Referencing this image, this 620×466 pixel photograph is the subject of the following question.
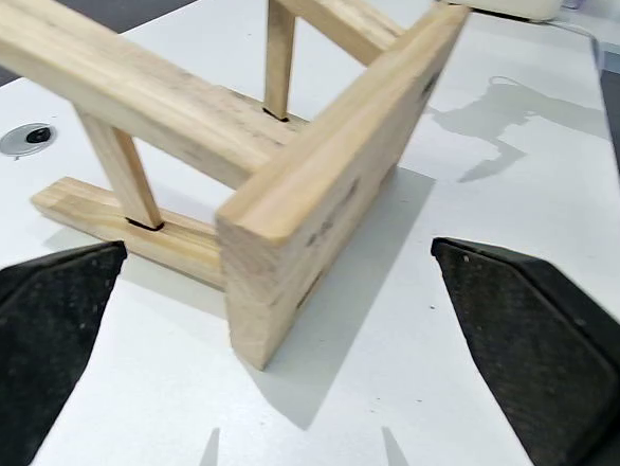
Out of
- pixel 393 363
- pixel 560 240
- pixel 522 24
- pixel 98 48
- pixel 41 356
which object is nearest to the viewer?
pixel 41 356

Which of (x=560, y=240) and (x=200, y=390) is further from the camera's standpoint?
(x=560, y=240)

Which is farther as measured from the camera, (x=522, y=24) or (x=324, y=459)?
(x=522, y=24)

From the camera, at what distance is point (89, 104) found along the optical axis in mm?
128

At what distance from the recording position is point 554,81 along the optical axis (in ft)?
1.481

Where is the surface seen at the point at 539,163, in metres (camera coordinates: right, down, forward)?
(0.228, -0.069, 0.331)

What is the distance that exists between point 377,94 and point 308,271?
0.291 feet

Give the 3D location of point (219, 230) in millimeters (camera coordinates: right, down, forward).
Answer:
(-28, -1, 97)

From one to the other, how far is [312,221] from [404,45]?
0.477 feet

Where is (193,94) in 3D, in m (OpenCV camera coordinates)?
(-0.048, -0.056, 0.131)

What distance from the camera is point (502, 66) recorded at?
0.476 meters

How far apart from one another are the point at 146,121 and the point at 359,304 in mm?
164

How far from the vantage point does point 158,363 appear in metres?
0.183

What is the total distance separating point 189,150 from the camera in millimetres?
123

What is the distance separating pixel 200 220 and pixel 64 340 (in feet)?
0.618

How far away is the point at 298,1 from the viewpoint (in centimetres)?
21.5

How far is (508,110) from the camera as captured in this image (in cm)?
39.3

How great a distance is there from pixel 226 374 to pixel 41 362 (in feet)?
0.409

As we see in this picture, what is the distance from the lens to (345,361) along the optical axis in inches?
7.56

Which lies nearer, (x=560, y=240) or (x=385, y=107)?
(x=385, y=107)

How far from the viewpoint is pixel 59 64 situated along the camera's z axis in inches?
4.81

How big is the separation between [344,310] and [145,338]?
12.6 cm

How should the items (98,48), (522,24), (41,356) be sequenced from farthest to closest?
1. (522,24)
2. (98,48)
3. (41,356)
